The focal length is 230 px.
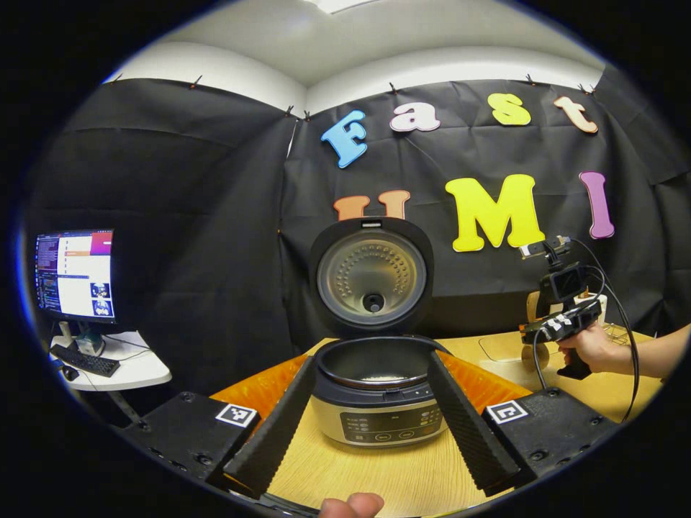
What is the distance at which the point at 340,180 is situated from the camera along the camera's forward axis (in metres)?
0.941

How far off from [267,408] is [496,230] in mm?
763

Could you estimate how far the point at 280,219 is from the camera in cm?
103.4

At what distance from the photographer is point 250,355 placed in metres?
0.845

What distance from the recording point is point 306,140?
107.7cm

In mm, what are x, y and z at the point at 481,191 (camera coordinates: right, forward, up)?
(445, 630, 263)

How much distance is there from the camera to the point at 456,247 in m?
0.680

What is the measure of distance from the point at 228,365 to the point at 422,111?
58.51 inches

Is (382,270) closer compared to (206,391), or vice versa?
(382,270)

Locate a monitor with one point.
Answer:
[75,273]

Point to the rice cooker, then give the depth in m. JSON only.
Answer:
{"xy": [379, 417], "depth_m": 0.187}

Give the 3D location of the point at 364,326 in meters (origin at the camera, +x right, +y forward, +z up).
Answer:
(0.033, 0.401, -0.142)

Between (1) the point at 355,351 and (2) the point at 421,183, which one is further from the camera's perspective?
(2) the point at 421,183

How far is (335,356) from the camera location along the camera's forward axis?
34.8cm

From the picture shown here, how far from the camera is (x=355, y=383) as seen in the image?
0.236m

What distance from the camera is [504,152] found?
22.87 inches

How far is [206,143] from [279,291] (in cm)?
83.3

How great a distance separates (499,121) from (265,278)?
1233mm

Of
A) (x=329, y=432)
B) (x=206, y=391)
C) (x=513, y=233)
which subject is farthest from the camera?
(x=206, y=391)
